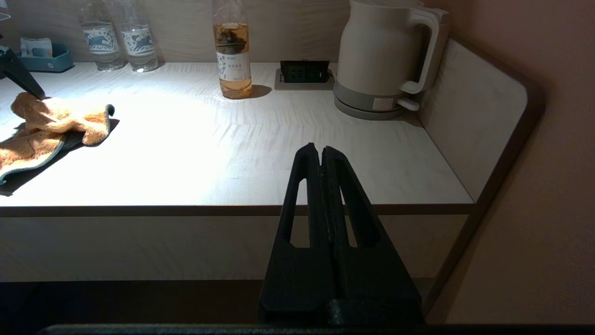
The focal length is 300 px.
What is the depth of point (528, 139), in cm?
33.4
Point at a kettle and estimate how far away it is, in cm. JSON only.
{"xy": [377, 84], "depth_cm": 51.2}
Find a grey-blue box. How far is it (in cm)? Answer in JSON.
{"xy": [56, 64], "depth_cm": 70.5}
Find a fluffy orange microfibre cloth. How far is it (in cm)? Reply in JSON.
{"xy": [54, 117], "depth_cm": 44.7}
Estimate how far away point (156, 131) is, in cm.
51.1
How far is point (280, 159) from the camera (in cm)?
45.7
